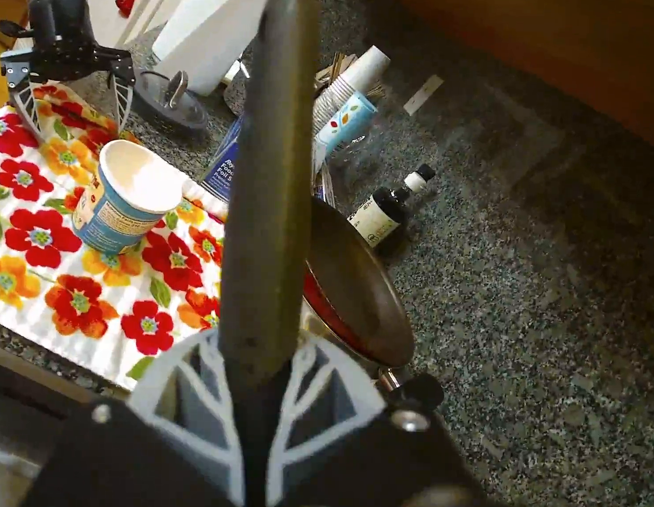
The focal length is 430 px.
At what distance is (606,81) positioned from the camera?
1.575ft

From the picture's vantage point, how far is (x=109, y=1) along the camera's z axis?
1457 millimetres

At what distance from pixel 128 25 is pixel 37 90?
1.196 metres

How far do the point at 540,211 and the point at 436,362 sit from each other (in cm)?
25.0

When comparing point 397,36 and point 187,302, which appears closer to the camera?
point 187,302

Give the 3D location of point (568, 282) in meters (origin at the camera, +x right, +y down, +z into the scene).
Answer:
(0.285, 0.036, 0.521)

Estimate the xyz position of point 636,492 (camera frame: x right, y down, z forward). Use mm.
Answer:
(271, 207, 347)

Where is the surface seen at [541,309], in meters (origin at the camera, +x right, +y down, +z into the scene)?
(0.257, 0.068, 0.531)

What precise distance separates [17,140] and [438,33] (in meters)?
1.136

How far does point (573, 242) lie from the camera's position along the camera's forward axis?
0.542 metres

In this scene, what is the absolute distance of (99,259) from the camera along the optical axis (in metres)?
0.385

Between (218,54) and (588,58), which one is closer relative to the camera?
(588,58)

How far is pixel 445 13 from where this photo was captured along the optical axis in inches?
35.48

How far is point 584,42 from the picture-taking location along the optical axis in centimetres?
43.2

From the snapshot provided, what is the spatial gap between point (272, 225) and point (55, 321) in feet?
1.002

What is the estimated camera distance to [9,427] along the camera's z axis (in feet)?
0.767

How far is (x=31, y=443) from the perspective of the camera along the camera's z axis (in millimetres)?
242

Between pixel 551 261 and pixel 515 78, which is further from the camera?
pixel 515 78

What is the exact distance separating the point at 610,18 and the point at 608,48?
6.6cm

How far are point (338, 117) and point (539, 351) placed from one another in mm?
622

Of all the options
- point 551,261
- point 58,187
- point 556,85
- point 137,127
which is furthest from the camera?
point 556,85

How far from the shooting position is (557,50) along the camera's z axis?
54.0cm

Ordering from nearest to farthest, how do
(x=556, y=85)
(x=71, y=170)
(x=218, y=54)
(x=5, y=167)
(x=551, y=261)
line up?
1. (x=5, y=167)
2. (x=71, y=170)
3. (x=551, y=261)
4. (x=556, y=85)
5. (x=218, y=54)
